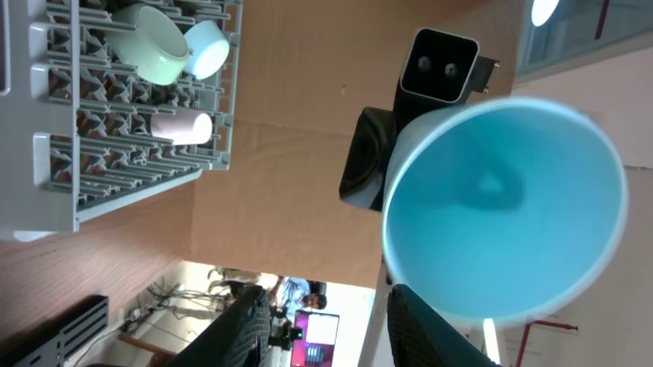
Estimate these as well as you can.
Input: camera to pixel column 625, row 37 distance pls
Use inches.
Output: 50.3in, roughly.
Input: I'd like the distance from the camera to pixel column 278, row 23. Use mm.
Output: Around 805mm.
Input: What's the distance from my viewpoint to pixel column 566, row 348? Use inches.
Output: I'd estimate 117.6in.
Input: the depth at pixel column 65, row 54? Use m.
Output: I'd say 0.340m.
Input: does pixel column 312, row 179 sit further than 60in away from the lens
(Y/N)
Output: N
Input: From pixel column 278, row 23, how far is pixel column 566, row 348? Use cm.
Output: About 368.7cm.
